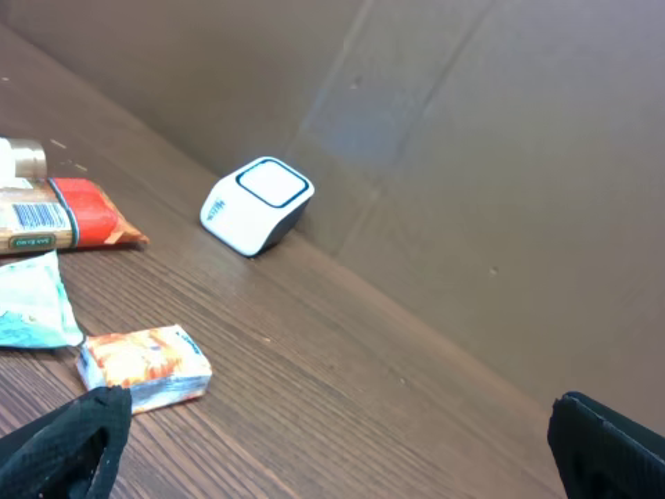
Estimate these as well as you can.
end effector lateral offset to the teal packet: Left: 207 millimeters
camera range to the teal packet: 270 millimeters
